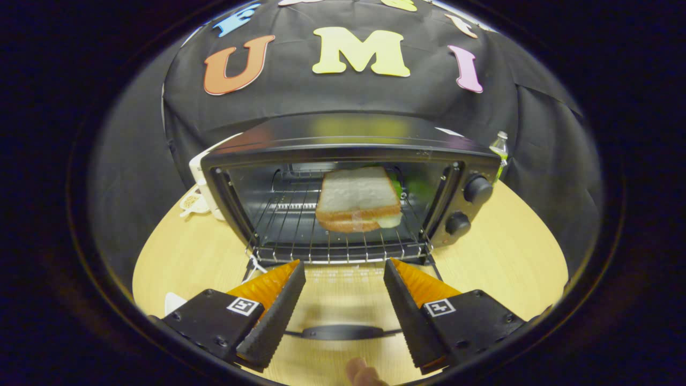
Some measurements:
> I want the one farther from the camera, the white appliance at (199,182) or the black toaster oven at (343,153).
The white appliance.
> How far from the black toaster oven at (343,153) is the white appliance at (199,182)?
30.2 cm.
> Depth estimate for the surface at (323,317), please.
16.1 cm.
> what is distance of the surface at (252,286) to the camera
9.1 cm.
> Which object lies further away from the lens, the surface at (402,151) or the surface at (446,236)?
The surface at (446,236).
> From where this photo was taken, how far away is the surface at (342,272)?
22.0 cm.
